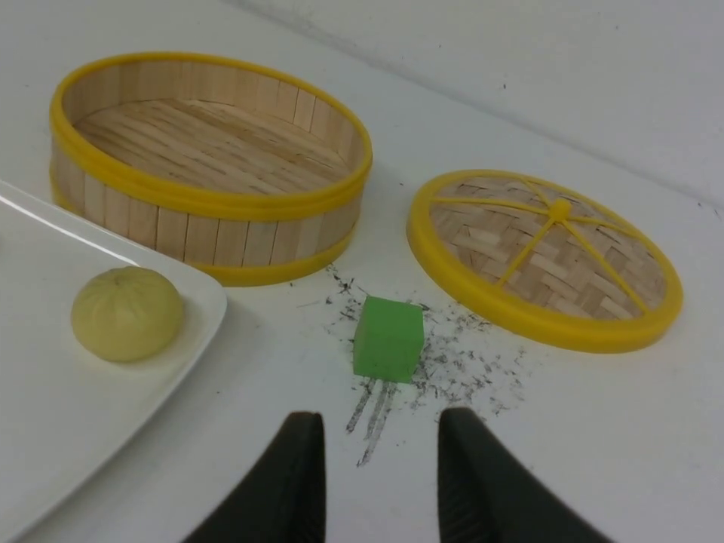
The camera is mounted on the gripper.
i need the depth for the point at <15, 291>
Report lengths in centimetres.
38.6

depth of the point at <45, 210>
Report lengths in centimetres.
43.1

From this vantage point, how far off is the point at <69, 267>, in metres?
0.411

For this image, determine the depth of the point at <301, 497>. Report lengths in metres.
0.087

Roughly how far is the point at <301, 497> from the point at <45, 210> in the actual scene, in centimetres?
39.9

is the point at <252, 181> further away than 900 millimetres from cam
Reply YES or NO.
NO

